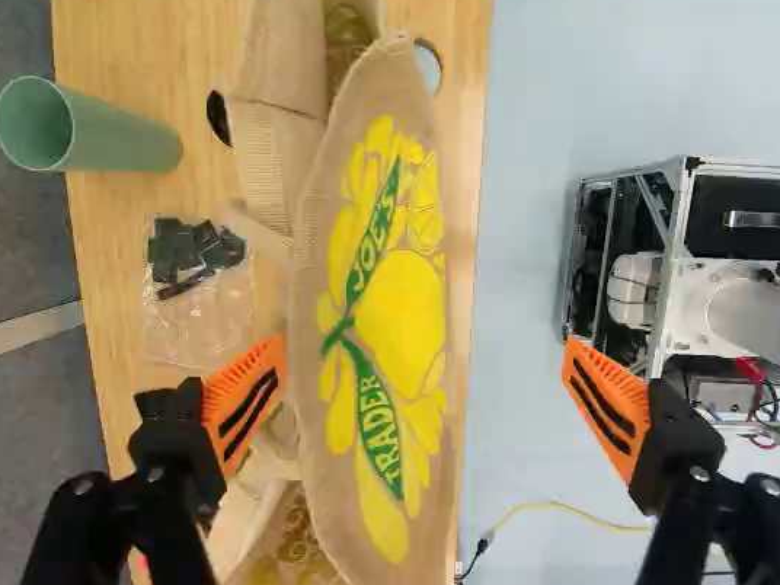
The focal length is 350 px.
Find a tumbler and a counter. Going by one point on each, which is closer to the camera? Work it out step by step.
Tumbler: at (120, 134), depth ≈ 37.1 cm
Counter: at (143, 41), depth ≈ 45.3 cm
Compare the depths: 37.1 < 45.3
Answer: tumbler
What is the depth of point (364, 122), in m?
0.221
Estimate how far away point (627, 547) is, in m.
1.389
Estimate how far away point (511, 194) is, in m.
1.144
